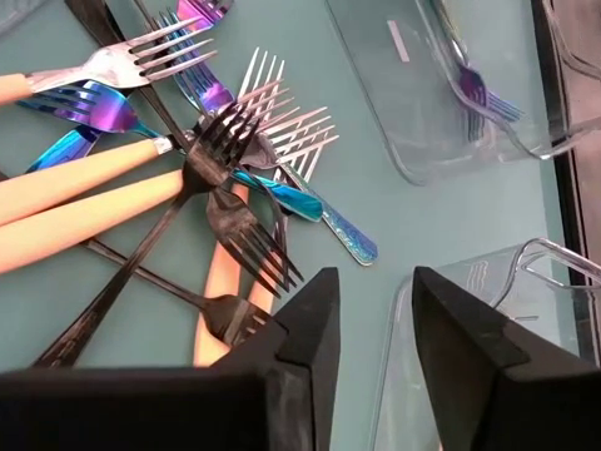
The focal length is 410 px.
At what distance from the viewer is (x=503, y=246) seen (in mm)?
371

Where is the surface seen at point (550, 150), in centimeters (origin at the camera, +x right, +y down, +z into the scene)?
(28.3, -8.5, 43.5)

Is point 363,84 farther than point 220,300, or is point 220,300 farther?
point 363,84

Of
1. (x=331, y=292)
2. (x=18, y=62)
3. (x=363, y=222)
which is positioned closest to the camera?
(x=331, y=292)

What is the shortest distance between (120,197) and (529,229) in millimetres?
371

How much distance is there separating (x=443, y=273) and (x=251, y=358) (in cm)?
29.2

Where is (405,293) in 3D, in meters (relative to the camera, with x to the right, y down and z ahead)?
(0.080, 0.052, 0.304)

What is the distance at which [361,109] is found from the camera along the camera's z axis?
0.320 metres

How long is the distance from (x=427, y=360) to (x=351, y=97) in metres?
0.259

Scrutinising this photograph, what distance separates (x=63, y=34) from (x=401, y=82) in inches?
9.65

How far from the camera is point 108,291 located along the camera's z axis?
0.692 feet

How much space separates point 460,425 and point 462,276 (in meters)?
0.277

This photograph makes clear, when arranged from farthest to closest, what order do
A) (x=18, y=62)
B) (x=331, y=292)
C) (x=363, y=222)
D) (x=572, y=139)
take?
(x=572, y=139) > (x=363, y=222) > (x=18, y=62) > (x=331, y=292)

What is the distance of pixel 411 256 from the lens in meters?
0.315

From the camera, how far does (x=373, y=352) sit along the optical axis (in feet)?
0.922

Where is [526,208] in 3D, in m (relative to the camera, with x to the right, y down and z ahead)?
(0.233, -0.017, 0.399)

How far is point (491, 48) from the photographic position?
0.421 metres

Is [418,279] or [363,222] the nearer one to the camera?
[418,279]

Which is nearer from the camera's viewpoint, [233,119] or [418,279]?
[418,279]

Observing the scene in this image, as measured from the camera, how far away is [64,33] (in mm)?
230

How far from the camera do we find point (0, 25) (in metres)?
0.217

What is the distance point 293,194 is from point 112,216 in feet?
0.345

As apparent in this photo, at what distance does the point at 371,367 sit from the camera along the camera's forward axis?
10.95 inches
